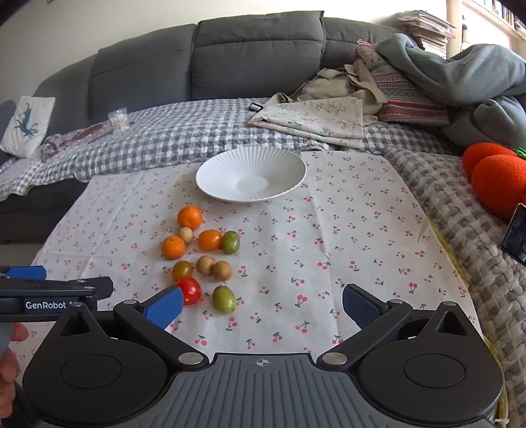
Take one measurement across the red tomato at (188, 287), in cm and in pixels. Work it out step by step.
True size ≈ 3.5 cm
Opposite edges: (184, 277), (195, 303)
Apparent size = √((195 - 184)² + (303 - 277)²) = 28 px
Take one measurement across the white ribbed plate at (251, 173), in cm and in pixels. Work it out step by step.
True size ≈ 21.4 cm
Opposite edges: (196, 175), (305, 171)
Apparent size = √((305 - 196)² + (175 - 171)²) = 109 px
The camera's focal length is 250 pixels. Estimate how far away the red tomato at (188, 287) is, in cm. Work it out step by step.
Depth = focal length · true size / apparent size = 250 · 3.5 / 28 = 31.2 cm
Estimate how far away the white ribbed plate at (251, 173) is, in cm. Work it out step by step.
Depth = focal length · true size / apparent size = 250 · 21.4 / 109 = 49.1 cm
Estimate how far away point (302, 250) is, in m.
0.360
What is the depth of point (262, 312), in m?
0.288
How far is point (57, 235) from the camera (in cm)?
41.5
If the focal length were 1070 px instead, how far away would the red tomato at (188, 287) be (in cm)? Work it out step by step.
Depth = focal length · true size / apparent size = 1070 · 3.5 / 28 = 133.8 cm
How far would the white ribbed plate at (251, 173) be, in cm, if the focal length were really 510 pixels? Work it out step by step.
Depth = focal length · true size / apparent size = 510 · 21.4 / 109 = 100.1 cm
